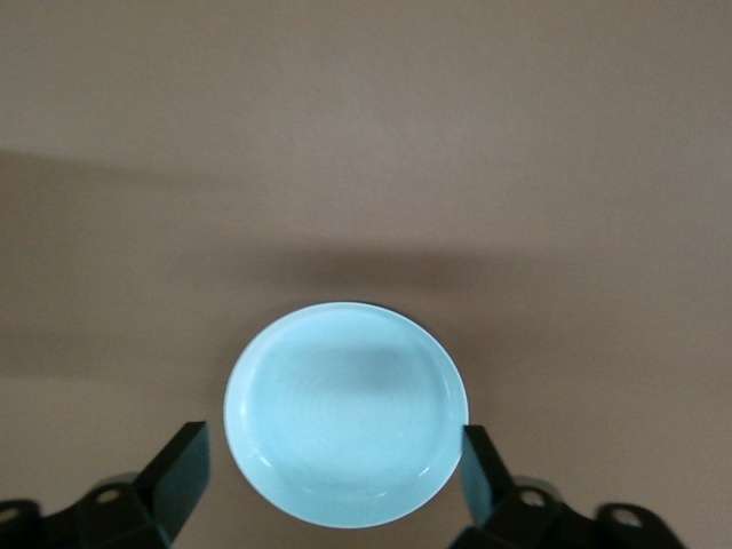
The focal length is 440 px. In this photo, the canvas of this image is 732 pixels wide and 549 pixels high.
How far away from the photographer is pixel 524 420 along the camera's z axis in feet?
1.123

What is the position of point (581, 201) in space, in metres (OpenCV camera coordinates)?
(0.152, -0.053, 0.314)

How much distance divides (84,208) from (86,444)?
19.1 centimetres

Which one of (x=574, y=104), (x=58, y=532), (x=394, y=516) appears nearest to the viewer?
(x=58, y=532)

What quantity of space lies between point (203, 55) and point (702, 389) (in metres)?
0.442

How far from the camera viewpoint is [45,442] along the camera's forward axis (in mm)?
358

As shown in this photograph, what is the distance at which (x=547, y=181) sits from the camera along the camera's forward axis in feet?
1.026

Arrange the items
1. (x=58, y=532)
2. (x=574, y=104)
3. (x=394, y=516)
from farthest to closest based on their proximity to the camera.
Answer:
(x=394, y=516), (x=574, y=104), (x=58, y=532)

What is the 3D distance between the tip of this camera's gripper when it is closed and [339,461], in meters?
0.205

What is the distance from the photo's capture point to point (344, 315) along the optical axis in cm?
32.6

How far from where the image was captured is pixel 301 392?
13.42 inches

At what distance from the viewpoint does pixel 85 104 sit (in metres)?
0.314

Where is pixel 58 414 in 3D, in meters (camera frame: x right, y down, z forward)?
(-0.250, 0.112, 0.353)

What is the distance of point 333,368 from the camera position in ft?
1.105

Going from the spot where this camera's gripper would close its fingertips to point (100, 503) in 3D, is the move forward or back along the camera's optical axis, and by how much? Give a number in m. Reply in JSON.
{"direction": "back", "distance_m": 0.061}

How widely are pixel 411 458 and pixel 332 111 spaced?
26.6 centimetres

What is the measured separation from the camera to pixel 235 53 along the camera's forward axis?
30.5 cm

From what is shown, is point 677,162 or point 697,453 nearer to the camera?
point 677,162

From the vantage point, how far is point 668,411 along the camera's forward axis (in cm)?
33.7

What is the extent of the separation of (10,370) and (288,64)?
1.055 ft

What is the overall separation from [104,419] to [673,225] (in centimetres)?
45.8

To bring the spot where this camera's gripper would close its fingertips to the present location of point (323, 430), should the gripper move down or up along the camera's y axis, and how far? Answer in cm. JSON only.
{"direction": "down", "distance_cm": 6.1}

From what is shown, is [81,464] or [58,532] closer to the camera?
[58,532]

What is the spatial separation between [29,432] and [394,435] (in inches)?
11.67

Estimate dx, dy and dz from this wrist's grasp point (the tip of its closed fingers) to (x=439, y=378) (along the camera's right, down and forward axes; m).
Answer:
(0.064, 0.016, 0.166)

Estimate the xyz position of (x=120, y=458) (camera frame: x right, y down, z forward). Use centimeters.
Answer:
(-20.3, 14.9, 35.8)
